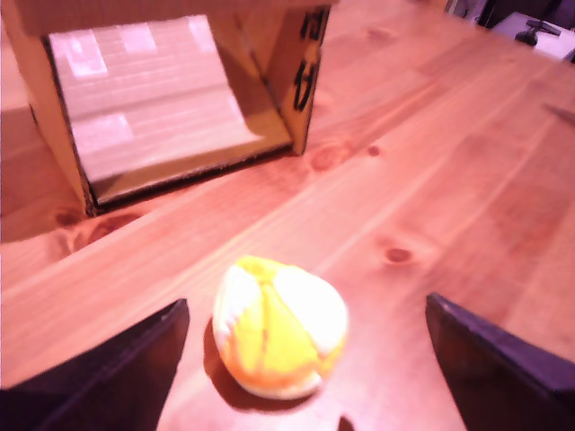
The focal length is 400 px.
What's the z-distance of the cardboard dice tower seen at (171, 90) from the camera? Answer in cm. Answer: 27.2 cm.
How far does the camera sit from point (375, 367)? Answer in cm. Answer: 19.2 cm.
Seen from the camera, which is farther off, the footbag seen at (278, 325) or point (532, 245)? Answer: Point (532, 245).
Depth comparison between point (348, 391) and point (319, 100): which is farther? Answer: Point (319, 100).
Between point (27, 250) and point (471, 405), which is further from where the shot was taken? Answer: Point (27, 250).
How far does the camera sit from point (168, 354)? Answer in cm. Answer: 11.2 cm.
